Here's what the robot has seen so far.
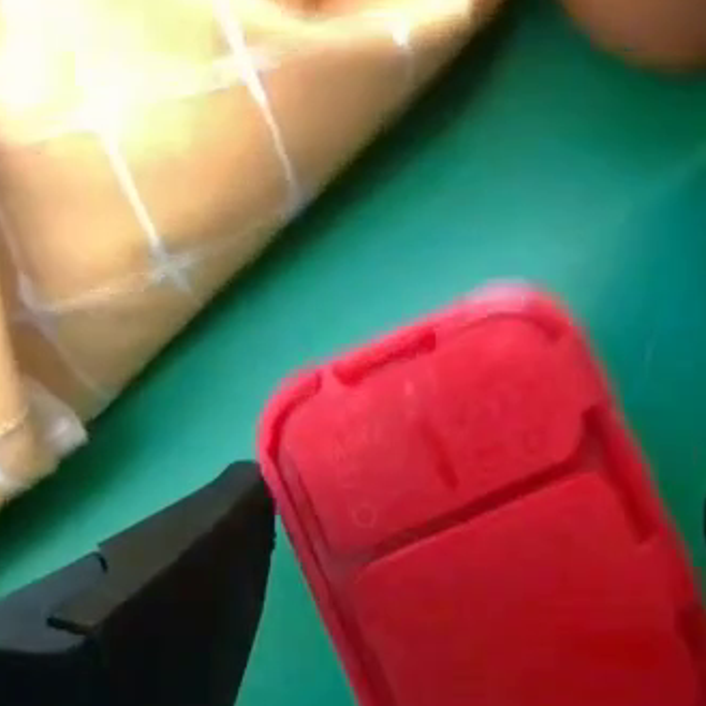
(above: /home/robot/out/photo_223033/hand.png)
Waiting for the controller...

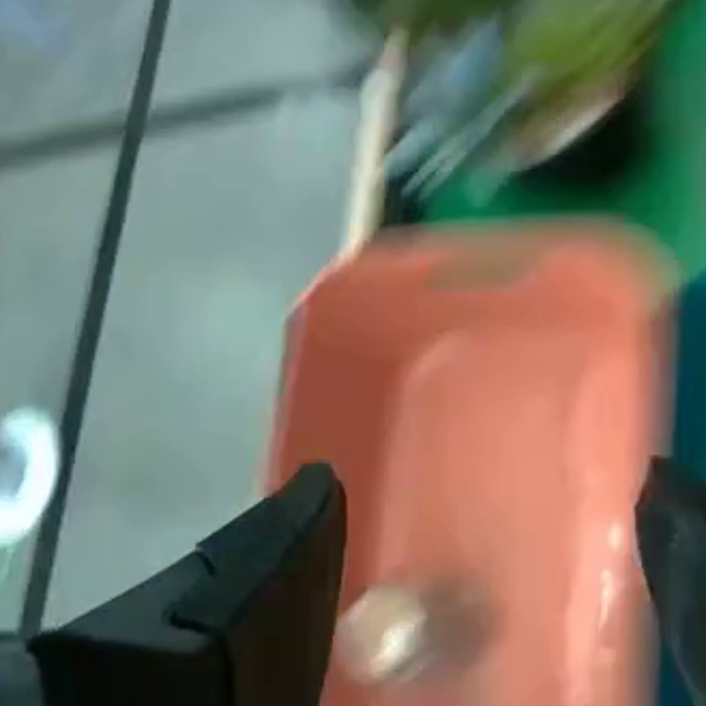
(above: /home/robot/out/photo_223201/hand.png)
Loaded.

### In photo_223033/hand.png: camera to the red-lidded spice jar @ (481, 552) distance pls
Roughly 87 millimetres

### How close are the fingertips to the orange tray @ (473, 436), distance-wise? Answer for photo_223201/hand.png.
Roughly 201 millimetres

